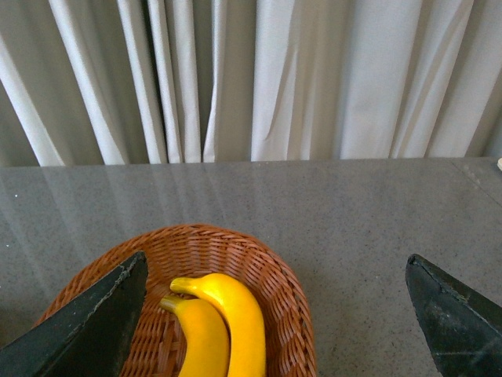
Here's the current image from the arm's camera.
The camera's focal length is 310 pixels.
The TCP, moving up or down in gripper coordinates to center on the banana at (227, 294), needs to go 179 mm down.
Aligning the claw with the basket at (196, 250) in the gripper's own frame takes 74 mm left and 180 mm down.
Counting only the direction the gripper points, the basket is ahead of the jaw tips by 215 mm.
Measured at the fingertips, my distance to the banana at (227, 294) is 234 mm.
